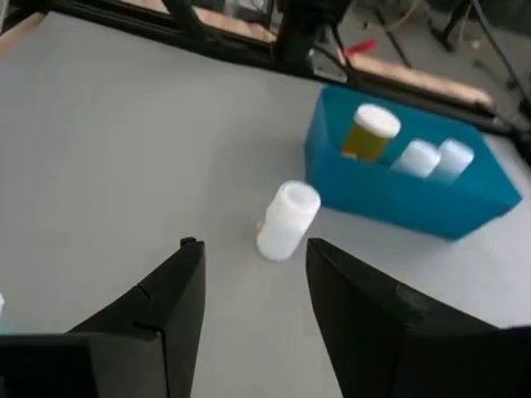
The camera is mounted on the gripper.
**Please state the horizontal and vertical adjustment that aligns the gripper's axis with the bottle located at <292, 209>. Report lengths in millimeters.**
The sideways and vertical offset from the gripper's axis to the bottle located at <292, 209> is 32 millimeters to the right and 39 millimeters down.

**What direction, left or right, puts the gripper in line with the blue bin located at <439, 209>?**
Right, I think.

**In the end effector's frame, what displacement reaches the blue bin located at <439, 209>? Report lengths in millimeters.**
Go 187 millimeters to the right, 72 millimeters down and 221 millimeters forward.

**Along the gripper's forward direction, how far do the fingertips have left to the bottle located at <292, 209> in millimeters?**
Approx. 140 millimeters.

